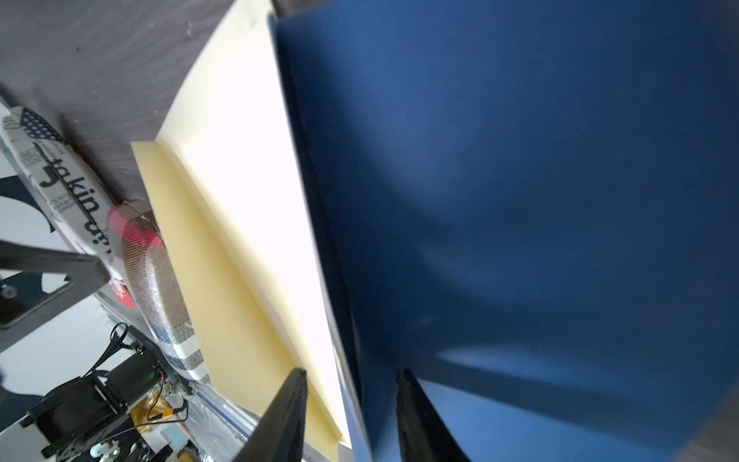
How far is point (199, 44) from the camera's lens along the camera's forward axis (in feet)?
0.29

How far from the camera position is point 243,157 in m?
0.10

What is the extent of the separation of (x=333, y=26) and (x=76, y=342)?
2.900ft

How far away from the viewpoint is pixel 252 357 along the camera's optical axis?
13.5cm

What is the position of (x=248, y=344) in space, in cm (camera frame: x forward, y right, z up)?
(13.5, -5.6, -5.4)

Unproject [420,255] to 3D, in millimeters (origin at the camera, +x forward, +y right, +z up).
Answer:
(81, 20, -6)

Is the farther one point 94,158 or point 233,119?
point 94,158

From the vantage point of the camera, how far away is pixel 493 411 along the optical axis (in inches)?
3.64

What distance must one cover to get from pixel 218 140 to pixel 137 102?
6.3 centimetres

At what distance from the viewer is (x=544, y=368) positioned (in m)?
0.08

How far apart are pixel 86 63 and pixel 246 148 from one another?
0.12 metres

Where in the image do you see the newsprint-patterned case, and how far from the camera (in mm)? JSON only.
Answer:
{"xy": [60, 187], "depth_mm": 193}

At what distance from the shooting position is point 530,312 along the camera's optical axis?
7.1cm

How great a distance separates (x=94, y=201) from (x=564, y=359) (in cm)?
29.6

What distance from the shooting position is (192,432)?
0.69 meters

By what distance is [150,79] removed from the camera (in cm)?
11.2

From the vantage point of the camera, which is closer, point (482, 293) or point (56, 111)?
point (482, 293)

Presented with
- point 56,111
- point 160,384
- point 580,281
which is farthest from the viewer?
point 160,384
